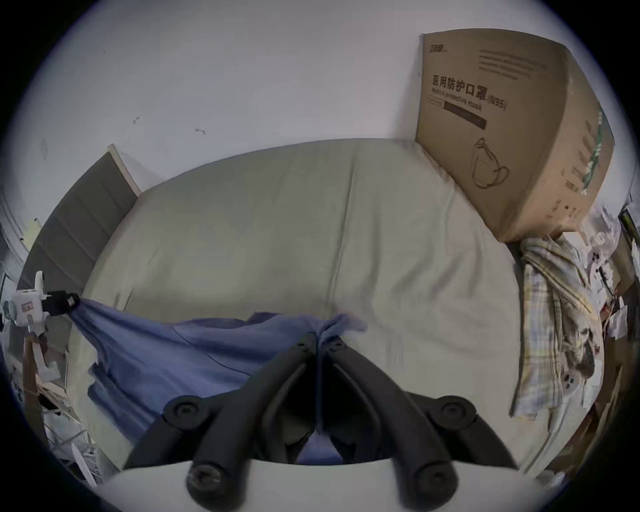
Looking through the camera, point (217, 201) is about 48.1cm away.
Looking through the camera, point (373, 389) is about 5.6cm away.
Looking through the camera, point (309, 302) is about 27.8cm away.
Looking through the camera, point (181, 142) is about 61.2cm away.
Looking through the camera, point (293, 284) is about 29.9cm away.
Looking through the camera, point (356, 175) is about 47.7cm away.
